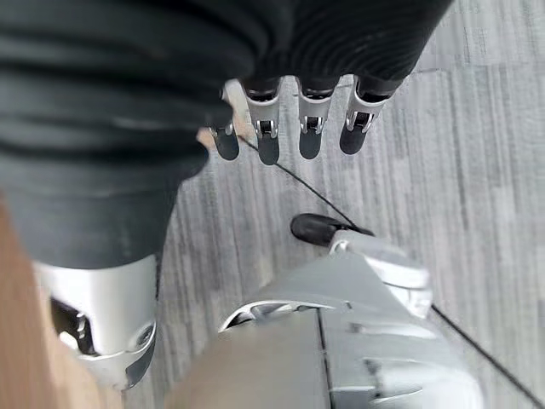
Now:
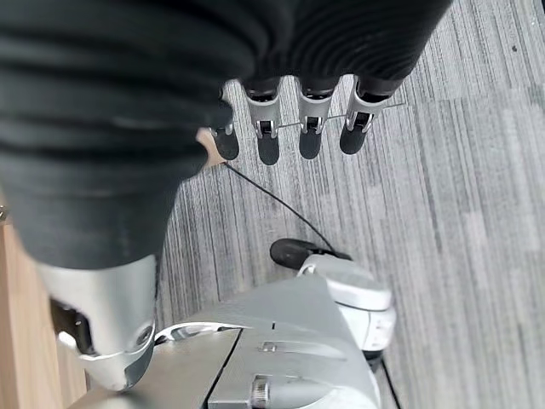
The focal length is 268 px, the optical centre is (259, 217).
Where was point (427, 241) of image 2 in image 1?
[453, 217]
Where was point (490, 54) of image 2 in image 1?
[533, 16]
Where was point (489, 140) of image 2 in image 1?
[526, 110]
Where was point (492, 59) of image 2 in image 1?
[535, 21]
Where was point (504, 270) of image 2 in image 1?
[530, 247]
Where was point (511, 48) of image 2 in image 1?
out of view
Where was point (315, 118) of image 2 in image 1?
on the gripper
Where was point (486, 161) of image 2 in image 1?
[521, 133]
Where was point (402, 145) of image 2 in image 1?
[433, 115]
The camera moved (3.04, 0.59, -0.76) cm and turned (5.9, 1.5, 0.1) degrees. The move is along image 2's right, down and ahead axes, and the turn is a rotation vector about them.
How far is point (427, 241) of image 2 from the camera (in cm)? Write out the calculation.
Match in image 1: (453, 217)
Lens distortion: small
Without the rotation = (453, 217) rotated by (-5.9, -1.5, -0.1) degrees = (443, 244)
Shift in x = 443 - 427 = 16 px
Pixels from centre = 443 - 259 = 184 px
Depth = (focal length * move right - pixels from centre * move ahead) / shift = (268 * 3.04 - 184 * (-0.76)) / 16 = (814.72 - (-139.84)) / 16 = 954.56 / 16 = 59.7 cm
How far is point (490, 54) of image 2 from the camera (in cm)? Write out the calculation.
Match in image 1: (533, 16)
Lens distortion: too large to triangulate
Depth by eye ~ 60.0 cm
